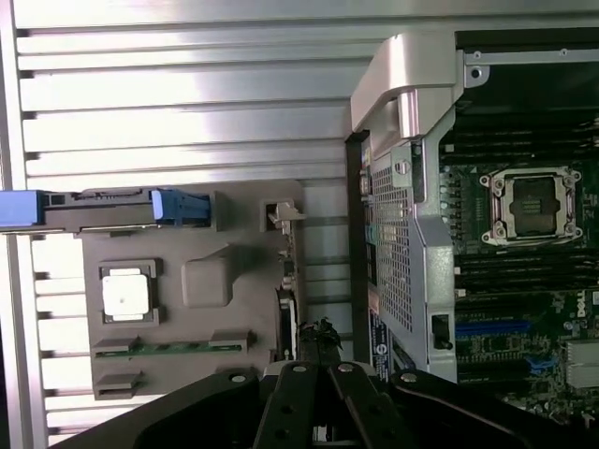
### Estimate the distance from the camera to the spot at (66,364).
about 37.3 cm

### Are the camera and the spot at (399,53) separated by more than 50 cm?
no

### Of the two, the spot at (293,321) and the spot at (139,131), which one is farther back?
the spot at (139,131)

